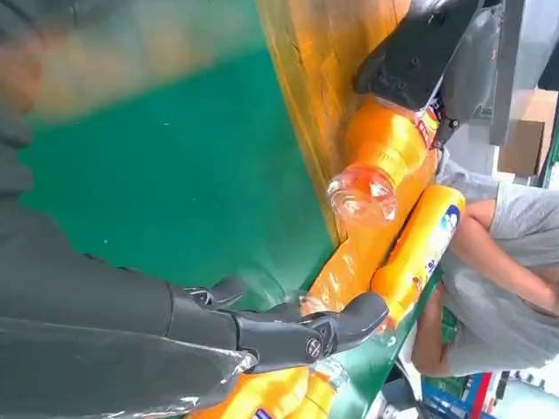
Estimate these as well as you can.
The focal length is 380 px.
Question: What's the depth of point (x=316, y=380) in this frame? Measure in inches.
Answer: 17.2 in

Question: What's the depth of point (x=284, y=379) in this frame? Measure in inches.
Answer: 13.2 in

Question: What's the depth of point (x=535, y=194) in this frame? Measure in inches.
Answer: 29.0 in

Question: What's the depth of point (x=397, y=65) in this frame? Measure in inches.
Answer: 13.6 in

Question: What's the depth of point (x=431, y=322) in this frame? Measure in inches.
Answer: 33.9 in

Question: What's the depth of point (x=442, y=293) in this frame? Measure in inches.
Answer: 34.3 in

